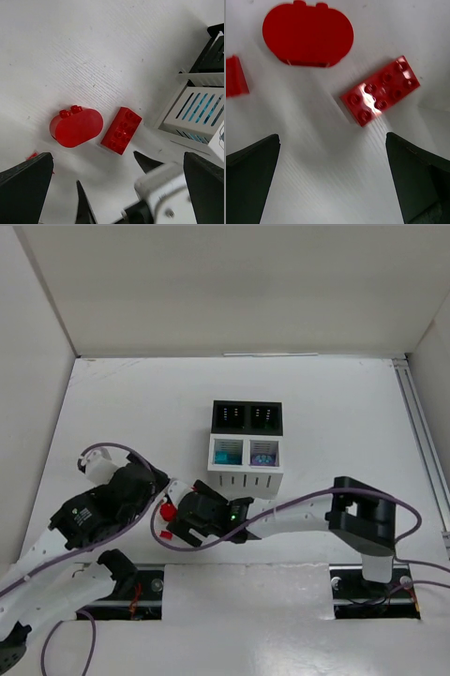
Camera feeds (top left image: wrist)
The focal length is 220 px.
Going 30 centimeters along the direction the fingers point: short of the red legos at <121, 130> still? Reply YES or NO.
NO.
